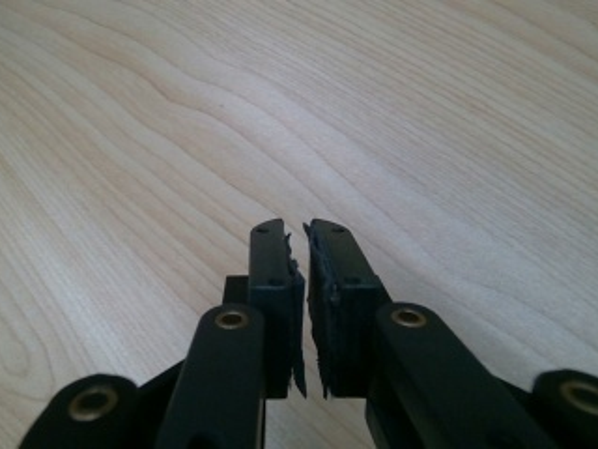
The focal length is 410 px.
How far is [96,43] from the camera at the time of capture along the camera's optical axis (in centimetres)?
18.7

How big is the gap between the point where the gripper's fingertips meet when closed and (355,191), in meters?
0.047

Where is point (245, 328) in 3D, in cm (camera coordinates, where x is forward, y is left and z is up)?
(6.7, 0.9, -1.7)

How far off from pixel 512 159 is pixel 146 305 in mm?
140

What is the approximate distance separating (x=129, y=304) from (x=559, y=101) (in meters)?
0.173

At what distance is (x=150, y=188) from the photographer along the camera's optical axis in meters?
0.157

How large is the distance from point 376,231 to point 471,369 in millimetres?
86

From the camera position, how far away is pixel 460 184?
0.148 m

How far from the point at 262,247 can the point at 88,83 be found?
144 mm

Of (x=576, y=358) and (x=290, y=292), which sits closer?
(x=290, y=292)

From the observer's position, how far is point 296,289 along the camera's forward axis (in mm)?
79

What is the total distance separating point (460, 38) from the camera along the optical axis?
0.170 metres

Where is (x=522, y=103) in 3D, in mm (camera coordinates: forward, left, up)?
(158, -82, 45)

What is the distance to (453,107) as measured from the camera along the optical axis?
0.522 ft

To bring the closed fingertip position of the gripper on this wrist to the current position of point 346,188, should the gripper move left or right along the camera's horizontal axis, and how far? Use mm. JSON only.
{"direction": "right", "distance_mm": 18}

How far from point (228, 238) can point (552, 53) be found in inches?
5.60

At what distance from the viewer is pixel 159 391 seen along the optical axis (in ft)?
0.204

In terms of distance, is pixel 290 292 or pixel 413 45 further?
pixel 413 45

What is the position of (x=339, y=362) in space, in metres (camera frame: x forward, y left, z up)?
(0.077, -0.007, -0.026)

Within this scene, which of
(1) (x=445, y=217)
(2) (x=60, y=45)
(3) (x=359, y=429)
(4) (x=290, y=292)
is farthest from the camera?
(2) (x=60, y=45)

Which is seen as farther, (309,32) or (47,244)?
(309,32)

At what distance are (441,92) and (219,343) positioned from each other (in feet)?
0.452

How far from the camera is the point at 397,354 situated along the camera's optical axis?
0.063 metres

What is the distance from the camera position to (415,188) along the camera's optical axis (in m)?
0.149

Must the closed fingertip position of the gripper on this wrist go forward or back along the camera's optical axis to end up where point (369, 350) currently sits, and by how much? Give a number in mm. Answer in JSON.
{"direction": "back", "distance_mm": 36}

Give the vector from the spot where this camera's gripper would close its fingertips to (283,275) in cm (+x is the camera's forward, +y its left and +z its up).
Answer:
(-3.4, 0.2, -0.3)

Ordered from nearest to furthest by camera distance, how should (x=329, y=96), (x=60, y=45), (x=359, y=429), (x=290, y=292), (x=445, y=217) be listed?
1. (x=290, y=292)
2. (x=359, y=429)
3. (x=445, y=217)
4. (x=329, y=96)
5. (x=60, y=45)
